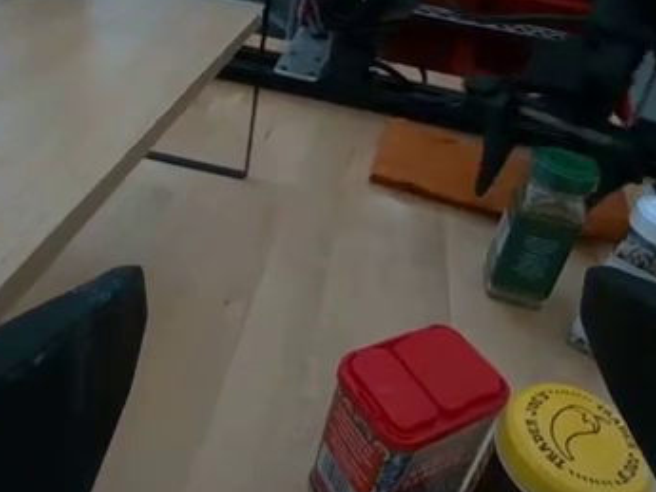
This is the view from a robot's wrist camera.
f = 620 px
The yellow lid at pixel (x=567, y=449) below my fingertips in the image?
Yes.
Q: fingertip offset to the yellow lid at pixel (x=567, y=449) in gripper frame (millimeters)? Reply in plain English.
Roughly 73 millimeters to the right, 92 millimeters down and 62 millimeters forward.
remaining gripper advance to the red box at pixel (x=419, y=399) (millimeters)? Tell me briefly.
The red box at pixel (x=419, y=399): 102 millimeters.
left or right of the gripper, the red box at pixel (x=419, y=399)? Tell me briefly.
Right, no doubt.
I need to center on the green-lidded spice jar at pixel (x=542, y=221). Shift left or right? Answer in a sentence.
Pretty sure it's right.
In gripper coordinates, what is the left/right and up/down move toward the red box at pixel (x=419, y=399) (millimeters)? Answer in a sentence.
In gripper coordinates, pointing the fingers straight at the red box at pixel (x=419, y=399) calls for a shift of 31 millimeters to the right and 104 millimeters down.
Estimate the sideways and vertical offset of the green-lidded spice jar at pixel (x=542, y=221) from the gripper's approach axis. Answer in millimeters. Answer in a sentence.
To center the green-lidded spice jar at pixel (x=542, y=221) on the tool axis, the gripper moves 138 millimeters to the right and 99 millimeters down.
